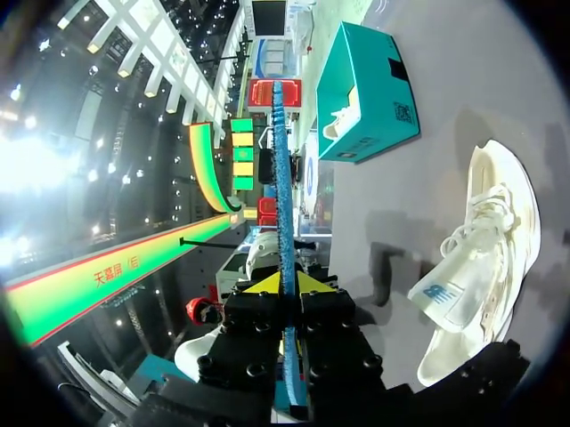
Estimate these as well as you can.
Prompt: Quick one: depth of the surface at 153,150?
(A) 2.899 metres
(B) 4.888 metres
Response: B

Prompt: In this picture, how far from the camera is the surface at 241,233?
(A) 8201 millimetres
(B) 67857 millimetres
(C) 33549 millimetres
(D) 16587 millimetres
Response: A

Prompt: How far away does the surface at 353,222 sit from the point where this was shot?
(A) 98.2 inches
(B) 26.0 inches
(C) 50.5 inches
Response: B

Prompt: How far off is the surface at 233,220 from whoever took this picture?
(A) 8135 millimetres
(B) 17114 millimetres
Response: A

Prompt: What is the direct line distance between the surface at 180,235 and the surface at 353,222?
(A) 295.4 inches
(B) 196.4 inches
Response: A

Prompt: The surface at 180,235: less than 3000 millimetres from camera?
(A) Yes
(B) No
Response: B

